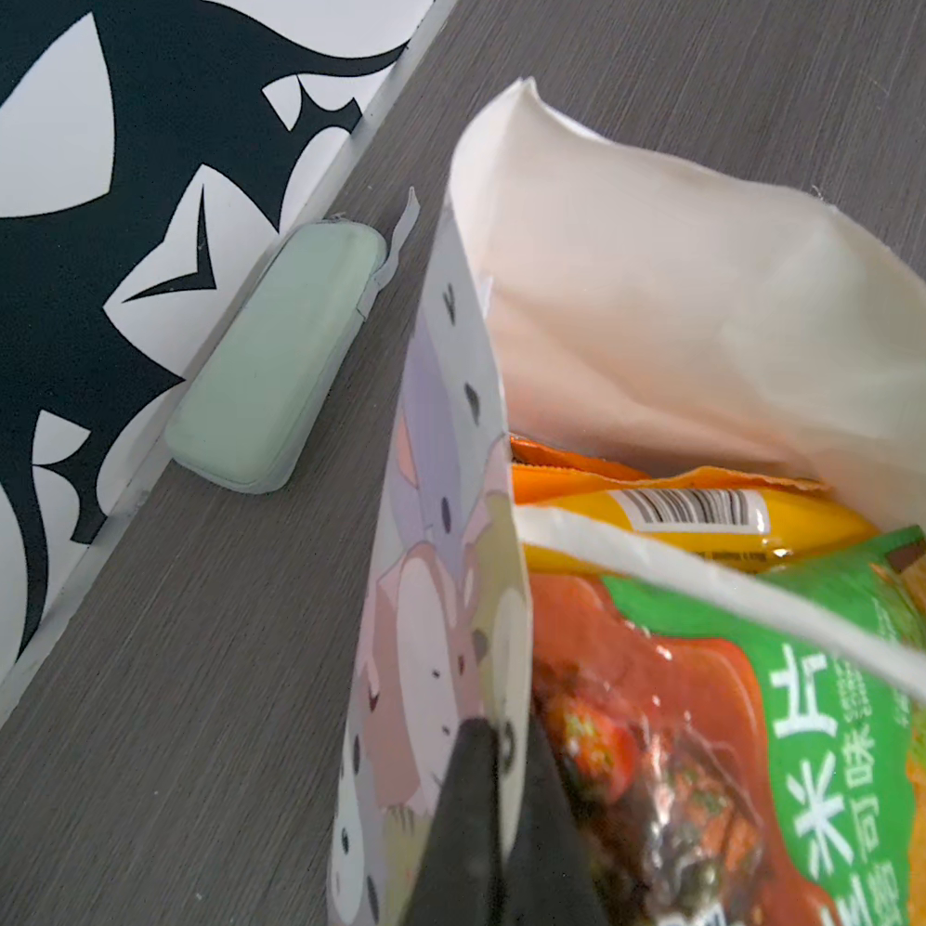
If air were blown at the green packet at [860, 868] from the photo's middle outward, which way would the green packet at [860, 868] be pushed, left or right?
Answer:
right
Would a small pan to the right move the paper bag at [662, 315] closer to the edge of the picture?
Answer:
no
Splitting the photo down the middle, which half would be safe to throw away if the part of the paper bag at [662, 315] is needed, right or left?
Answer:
left
